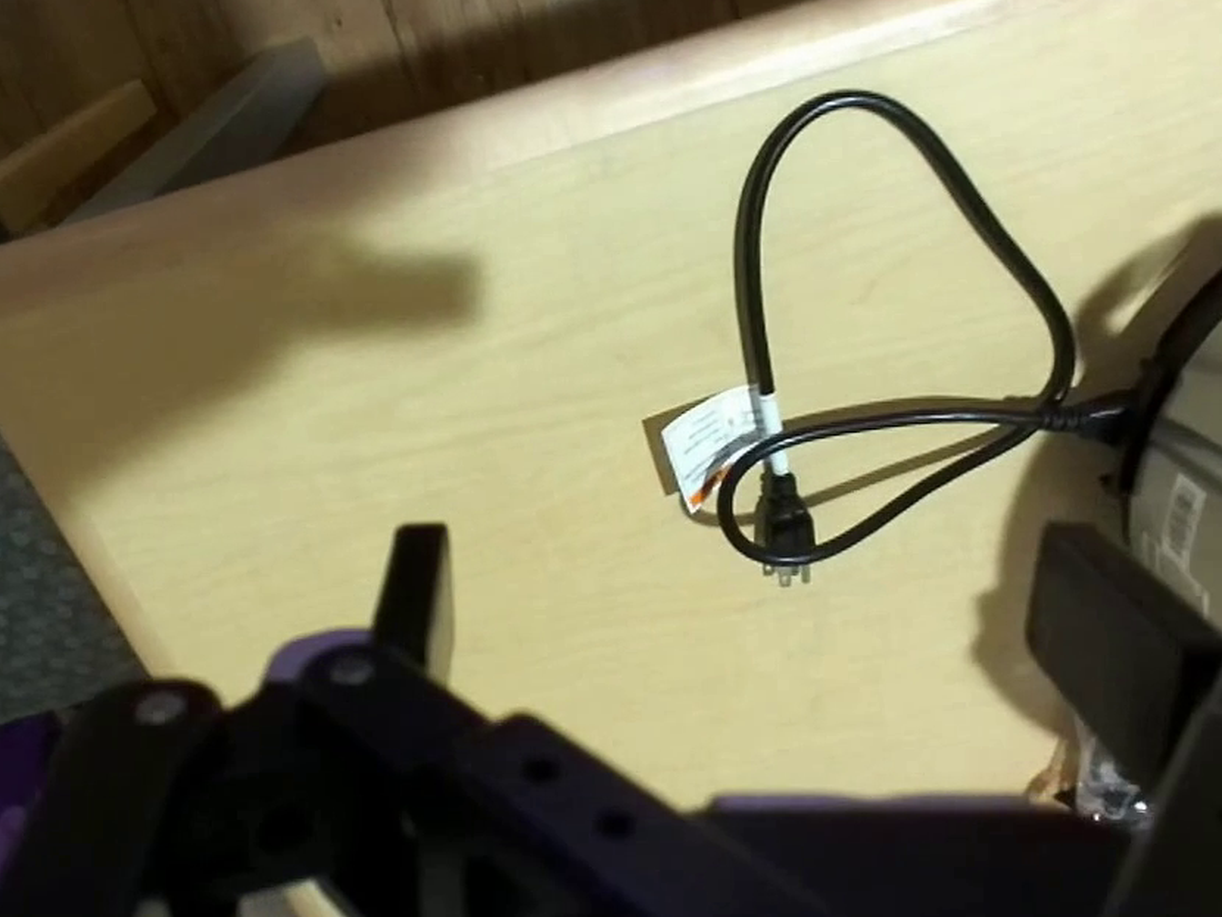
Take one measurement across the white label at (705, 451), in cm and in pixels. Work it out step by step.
True size ≈ 4.8 cm
Edges: (672, 471), (757, 423)
Size in pixels = √((757 - 672)² + (471 - 423)²) = 98 px
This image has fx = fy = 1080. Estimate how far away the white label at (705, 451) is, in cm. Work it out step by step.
Depth = focal length · true size / size in pixels = 1080 · 4.8 / 98 = 52.9 cm
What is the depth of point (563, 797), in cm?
8.8
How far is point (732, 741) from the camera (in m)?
0.624
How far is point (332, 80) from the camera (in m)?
1.209
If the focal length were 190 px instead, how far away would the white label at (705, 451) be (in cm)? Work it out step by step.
Depth = focal length · true size / size in pixels = 190 · 4.8 / 98 = 9.3 cm
